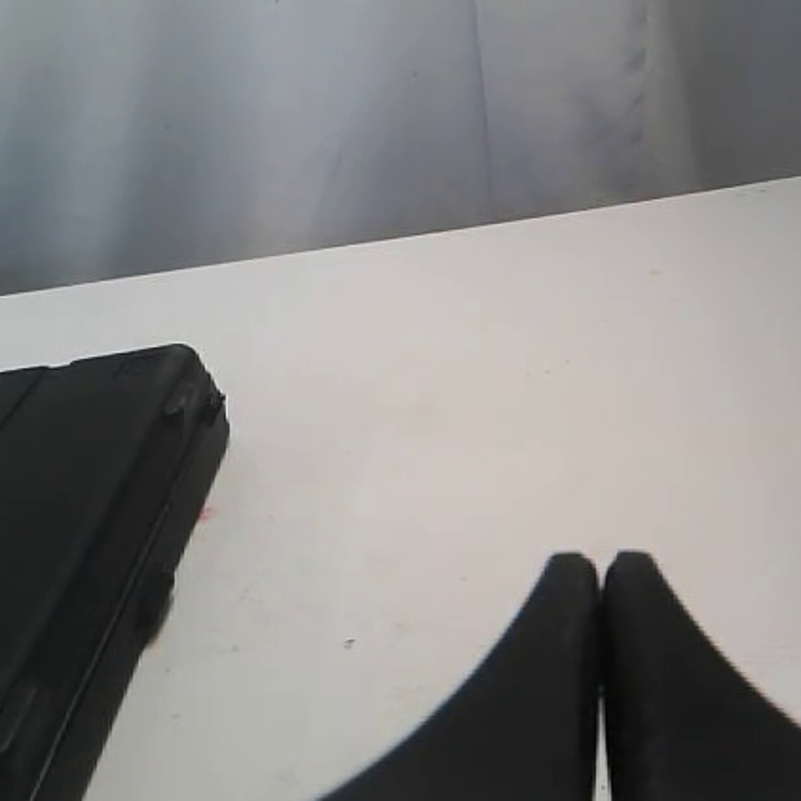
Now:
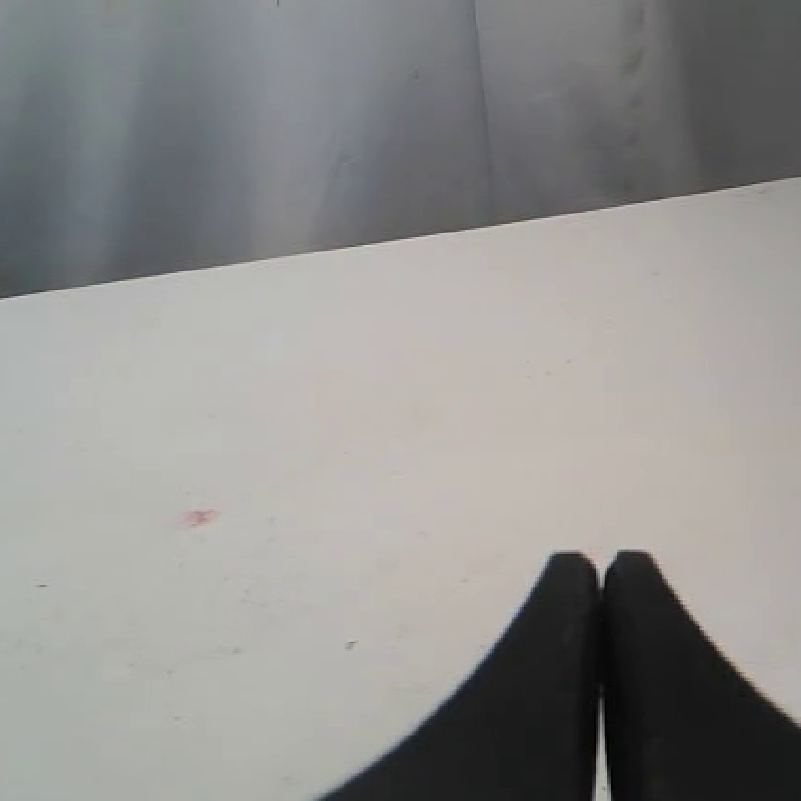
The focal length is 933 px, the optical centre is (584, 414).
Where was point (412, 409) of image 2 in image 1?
[412, 407]
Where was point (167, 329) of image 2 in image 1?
[166, 328]
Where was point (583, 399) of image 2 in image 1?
[583, 398]
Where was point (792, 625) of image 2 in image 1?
[793, 624]
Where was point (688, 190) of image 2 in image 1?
[688, 190]
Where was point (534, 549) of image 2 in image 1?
[533, 549]
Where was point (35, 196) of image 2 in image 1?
[33, 195]
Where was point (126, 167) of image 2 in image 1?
[125, 166]
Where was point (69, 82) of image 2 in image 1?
[68, 81]
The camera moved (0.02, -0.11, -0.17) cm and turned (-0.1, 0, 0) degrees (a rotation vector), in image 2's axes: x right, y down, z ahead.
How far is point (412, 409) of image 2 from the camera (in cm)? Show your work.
Match in image 1: (412, 407)
Lens distortion: small
Without the rotation = (412, 407) rotated by (0.1, 0, 0) degrees = (412, 405)
Disparity in y = 405 - 409 = -4 px, too small to triangulate
Depth by eye: about 48.5 cm
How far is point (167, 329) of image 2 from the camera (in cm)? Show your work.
Match in image 1: (166, 328)
Lens distortion: small
Without the rotation = (166, 328) rotated by (0.1, 0, 0) degrees = (166, 326)
Disparity in y = 326 - 329 = -3 px, too small to triangulate
Depth by eye: about 59.3 cm
